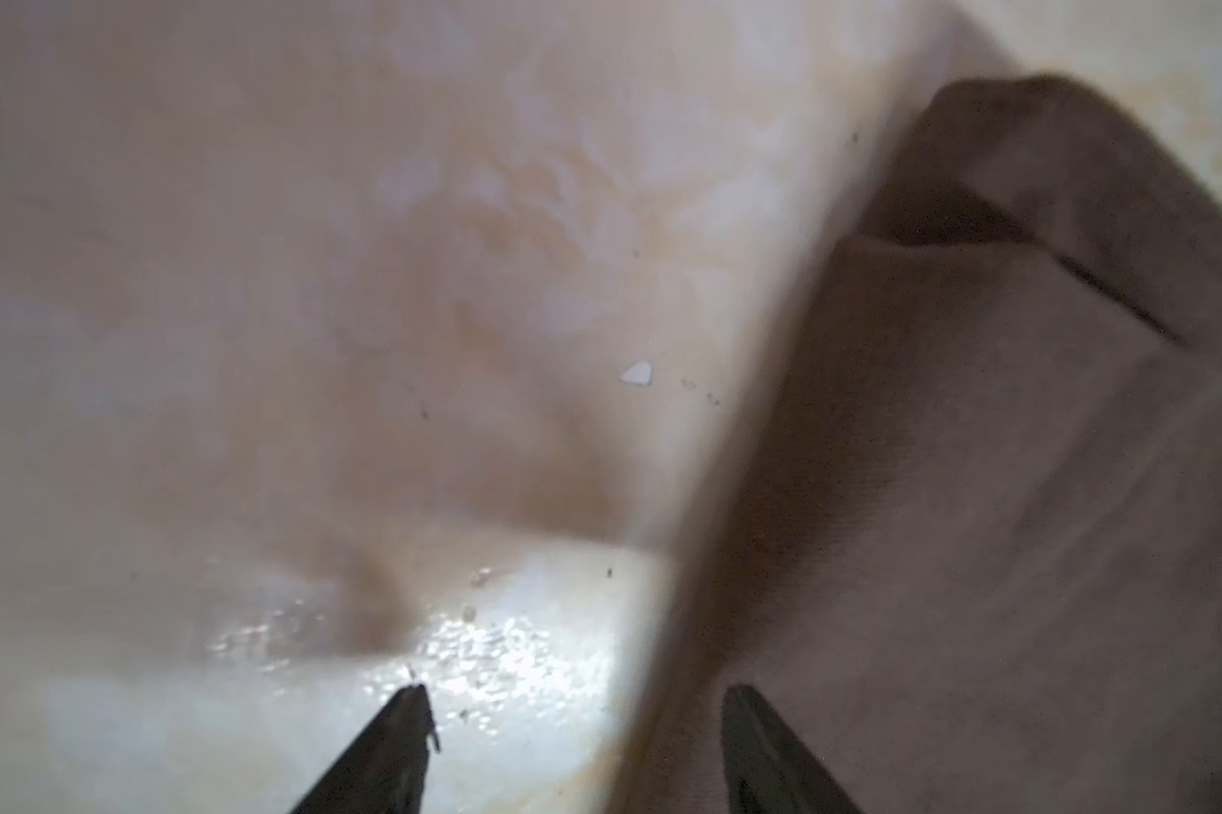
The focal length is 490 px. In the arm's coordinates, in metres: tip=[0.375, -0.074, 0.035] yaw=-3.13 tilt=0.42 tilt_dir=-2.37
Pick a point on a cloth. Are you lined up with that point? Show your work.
Cloth: at (983, 593)
Spot straight below the gripper: (542, 645)
Error right in the image ≈ 0.100 m
Error up in the image ≈ 0.011 m
Image right, in the arm's axes = (cos(yaw), sin(yaw)) = (cos(-3.13), sin(-3.13)) = (-1.000, -0.012)
Image up, in the arm's axes = (-sin(yaw), cos(yaw)) = (0.012, -1.000)
Move = error right × image right + error up × image up = 0.100 × (-1.000, -0.012) + 0.011 × (0.012, -1.000) = (-0.100, -0.012) m
Target = tip + move = (0.375, -0.074) + (-0.100, -0.012) = (0.275, -0.086) m
Length of the move = √((-0.100)² + (-0.012)²) = 0.101 m
Lined up (within 0.02 m)? 0.101 ≥ 0.02, so no
